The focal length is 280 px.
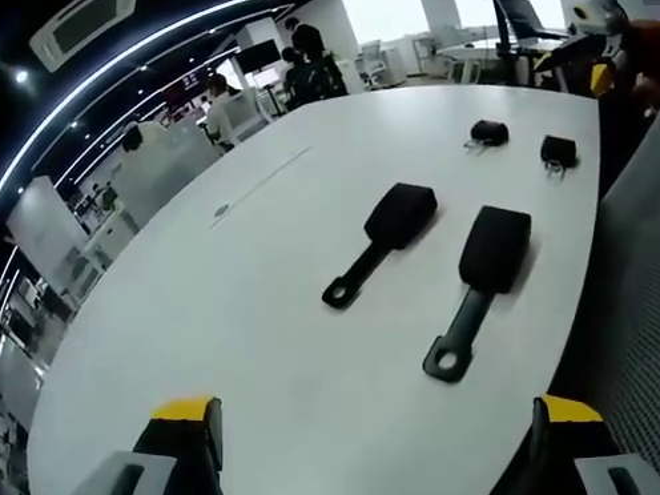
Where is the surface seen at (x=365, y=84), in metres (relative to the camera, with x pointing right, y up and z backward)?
(0.440, 2.451, -3.699)

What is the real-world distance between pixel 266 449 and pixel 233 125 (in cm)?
281.1

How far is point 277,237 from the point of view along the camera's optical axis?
0.39 m

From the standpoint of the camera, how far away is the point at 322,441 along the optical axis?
0.568 feet

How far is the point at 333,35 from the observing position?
4118 millimetres

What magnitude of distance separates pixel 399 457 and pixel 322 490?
0.205 ft

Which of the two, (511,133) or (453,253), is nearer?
(453,253)

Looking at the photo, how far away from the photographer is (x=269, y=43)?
9.779ft

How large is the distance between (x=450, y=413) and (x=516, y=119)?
0.49 metres

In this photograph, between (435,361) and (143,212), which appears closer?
(435,361)

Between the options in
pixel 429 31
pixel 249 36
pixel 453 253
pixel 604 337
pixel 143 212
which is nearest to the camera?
pixel 604 337

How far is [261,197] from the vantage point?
0.52 m

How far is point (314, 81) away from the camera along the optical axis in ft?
8.55

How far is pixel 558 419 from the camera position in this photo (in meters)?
0.06

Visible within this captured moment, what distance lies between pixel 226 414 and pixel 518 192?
1.262 feet

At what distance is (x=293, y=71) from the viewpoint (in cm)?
259.8

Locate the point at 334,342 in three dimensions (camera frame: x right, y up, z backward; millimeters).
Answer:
(3, -81, -232)

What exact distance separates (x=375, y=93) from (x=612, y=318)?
880 mm

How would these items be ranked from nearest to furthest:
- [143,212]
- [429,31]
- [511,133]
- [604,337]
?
[604,337] < [511,133] < [143,212] < [429,31]

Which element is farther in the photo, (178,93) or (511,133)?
(178,93)

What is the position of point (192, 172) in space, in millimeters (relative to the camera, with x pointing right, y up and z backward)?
(-646, 346, -1163)

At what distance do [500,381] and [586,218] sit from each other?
0.639 ft

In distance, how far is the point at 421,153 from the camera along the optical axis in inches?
15.79
